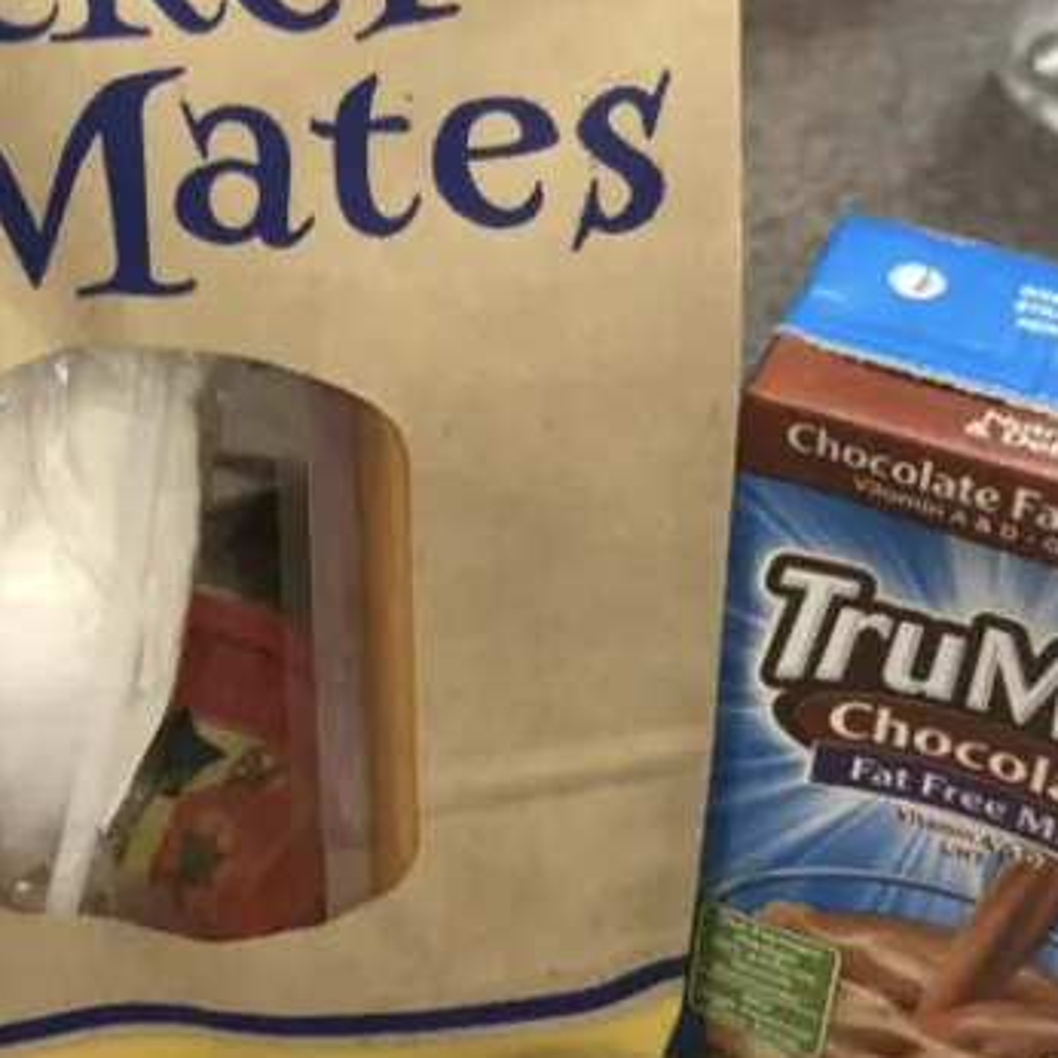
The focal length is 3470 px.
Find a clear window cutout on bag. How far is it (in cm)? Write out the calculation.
Position in the image: (175, 643)
Endpoints: (114, 350), (243, 937)
Size in pixels = √((243 - 114)² + (937 - 350)²) = 601 px
True size ≈ 8.4 cm
Depth = focal length × true size / size in pixels = 3470 × 8.4 / 601 = 48.5 cm
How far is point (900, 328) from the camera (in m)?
0.465
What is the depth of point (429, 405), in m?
0.451
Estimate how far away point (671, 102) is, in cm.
44.3
